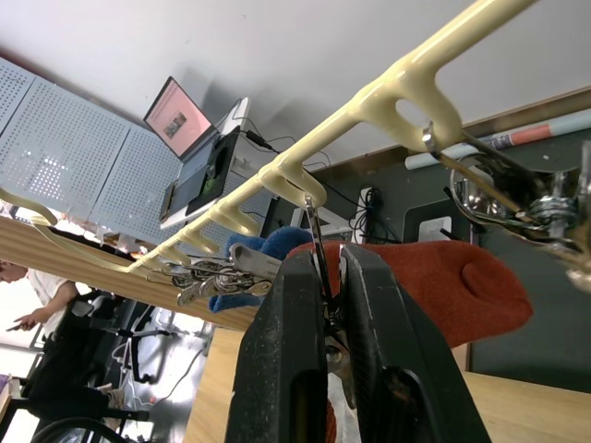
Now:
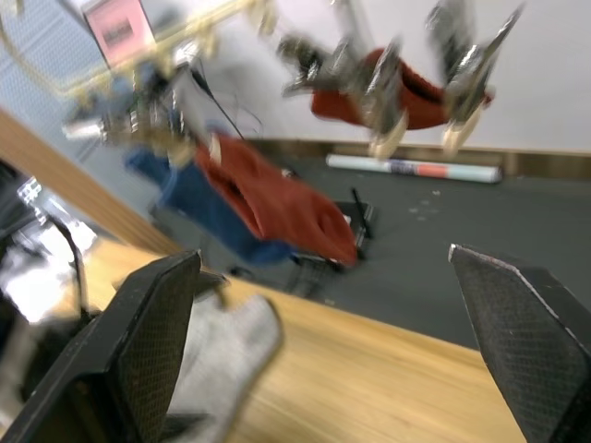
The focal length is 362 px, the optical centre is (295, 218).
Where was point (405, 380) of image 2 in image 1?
out of view
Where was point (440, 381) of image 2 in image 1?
out of view
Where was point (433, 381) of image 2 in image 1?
out of view
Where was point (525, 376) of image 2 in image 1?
on the gripper
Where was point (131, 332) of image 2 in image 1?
on the gripper
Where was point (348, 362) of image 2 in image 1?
out of view
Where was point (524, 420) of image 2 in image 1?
on the gripper
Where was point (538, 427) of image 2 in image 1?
on the gripper
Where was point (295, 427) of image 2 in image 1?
out of view
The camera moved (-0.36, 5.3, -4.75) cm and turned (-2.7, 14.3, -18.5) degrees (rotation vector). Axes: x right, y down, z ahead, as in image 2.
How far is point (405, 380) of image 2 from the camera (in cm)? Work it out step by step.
Same point in image 1: out of view, so can't triangulate
Depth by eye ≈ 28.4 cm
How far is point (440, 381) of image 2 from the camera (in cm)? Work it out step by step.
Same point in image 1: out of view, so can't triangulate
Depth by eye ≈ 27.3 cm
